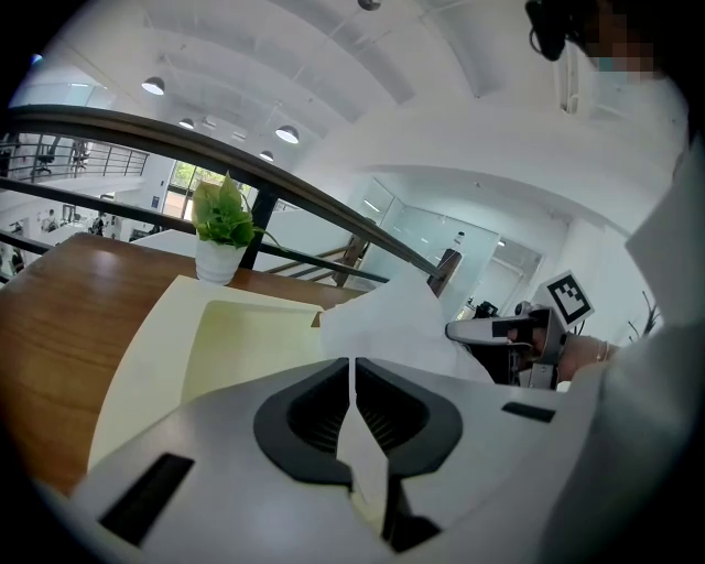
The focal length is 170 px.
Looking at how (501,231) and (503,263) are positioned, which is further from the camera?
(503,263)

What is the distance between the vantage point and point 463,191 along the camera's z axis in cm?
254.3

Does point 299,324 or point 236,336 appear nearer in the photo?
point 236,336

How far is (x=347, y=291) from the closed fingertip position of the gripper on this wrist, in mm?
539

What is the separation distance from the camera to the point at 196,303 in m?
0.153

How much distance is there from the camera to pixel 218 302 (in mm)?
182

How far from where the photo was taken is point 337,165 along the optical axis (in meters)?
3.199

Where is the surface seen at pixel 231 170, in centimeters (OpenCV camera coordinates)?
(-30.0, -27.4, 32.1)

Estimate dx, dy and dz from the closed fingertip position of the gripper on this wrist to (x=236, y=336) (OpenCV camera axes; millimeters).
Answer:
(-177, 32, 99)

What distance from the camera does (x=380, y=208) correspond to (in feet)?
12.761

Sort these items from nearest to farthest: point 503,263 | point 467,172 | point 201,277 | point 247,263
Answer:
point 201,277
point 247,263
point 467,172
point 503,263

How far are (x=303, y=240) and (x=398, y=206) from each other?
9.957 feet

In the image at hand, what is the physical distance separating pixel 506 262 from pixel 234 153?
4884mm

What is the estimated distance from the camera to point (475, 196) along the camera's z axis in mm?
2458

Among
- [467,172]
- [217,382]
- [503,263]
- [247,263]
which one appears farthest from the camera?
[503,263]

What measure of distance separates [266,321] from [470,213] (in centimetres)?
391.7

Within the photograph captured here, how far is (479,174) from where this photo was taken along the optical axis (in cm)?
133.3

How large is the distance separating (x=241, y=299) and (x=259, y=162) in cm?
36.6

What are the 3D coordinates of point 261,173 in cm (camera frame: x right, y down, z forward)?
(-23.4, -27.7, 36.3)

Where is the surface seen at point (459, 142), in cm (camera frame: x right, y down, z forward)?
(130.6, -163.9, 144.5)

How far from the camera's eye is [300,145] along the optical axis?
13.226 feet

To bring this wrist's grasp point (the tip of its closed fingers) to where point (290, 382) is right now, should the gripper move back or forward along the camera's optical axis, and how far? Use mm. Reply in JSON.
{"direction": "back", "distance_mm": 40}

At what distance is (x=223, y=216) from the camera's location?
0.780 ft

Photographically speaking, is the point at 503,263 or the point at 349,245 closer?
the point at 349,245

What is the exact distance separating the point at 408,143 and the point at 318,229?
1.857m

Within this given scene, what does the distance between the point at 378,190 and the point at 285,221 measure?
2.640 metres

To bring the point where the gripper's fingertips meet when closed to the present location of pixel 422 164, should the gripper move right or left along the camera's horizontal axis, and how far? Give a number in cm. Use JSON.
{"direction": "right", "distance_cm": 92.1}
